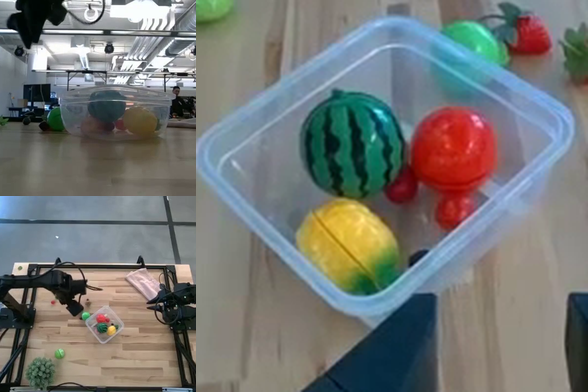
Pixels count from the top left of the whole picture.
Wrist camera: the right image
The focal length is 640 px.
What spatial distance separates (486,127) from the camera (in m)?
0.398

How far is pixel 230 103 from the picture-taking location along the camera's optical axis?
0.504 meters

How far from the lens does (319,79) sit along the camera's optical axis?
41.1cm

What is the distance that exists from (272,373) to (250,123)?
0.147 metres

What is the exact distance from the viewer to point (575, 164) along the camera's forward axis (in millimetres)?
404

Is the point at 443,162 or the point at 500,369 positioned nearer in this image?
the point at 500,369

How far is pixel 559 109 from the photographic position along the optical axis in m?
0.347

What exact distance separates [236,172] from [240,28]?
0.210 m

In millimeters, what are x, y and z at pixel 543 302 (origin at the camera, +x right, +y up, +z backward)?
(86, -60, -353)

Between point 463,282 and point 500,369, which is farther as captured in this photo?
point 463,282

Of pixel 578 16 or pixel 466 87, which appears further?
pixel 578 16

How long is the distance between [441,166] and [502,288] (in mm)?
83

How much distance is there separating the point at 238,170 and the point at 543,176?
7.36 inches

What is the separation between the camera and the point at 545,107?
1.156 feet

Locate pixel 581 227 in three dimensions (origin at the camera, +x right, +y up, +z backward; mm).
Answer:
(115, -19, -376)

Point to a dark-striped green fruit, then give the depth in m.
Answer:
(350, 144), 0.374 m

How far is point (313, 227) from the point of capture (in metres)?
0.368

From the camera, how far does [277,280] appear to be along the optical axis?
0.392m
